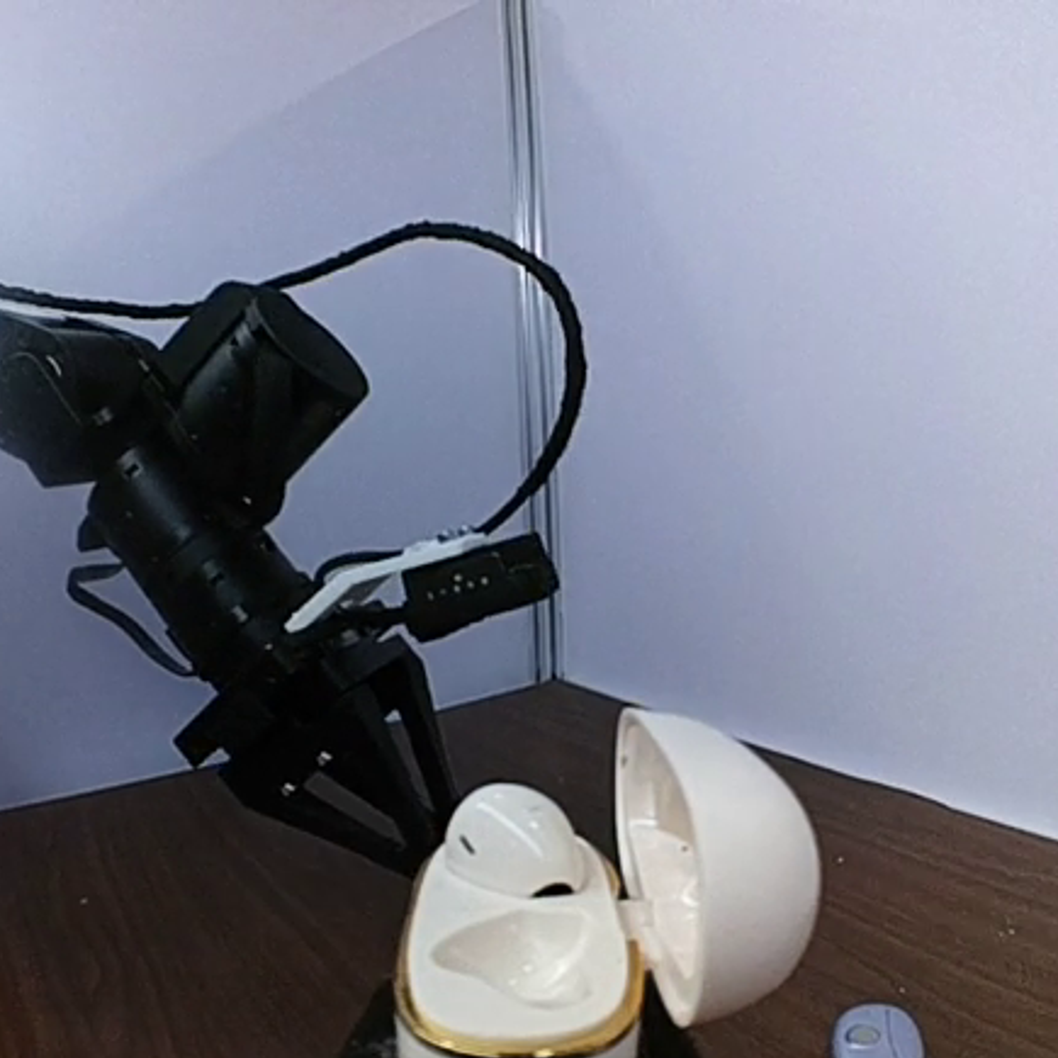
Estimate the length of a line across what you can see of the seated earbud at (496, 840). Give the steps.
Real size ≈ 1.4 cm
Endpoints: (446, 840), (577, 840)
Size in pixels = 577 - 446 = 131 px
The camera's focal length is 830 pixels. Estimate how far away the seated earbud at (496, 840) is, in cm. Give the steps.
Distance from the camera = focal length × real size / size in pixels = 830 × 1.4 / 131 = 8.9 cm
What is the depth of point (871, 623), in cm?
68.0
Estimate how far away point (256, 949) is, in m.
0.47
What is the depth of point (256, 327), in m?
0.28
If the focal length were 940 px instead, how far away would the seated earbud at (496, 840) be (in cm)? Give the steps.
Distance from the camera = focal length × real size / size in pixels = 940 × 1.4 / 131 = 10.0 cm
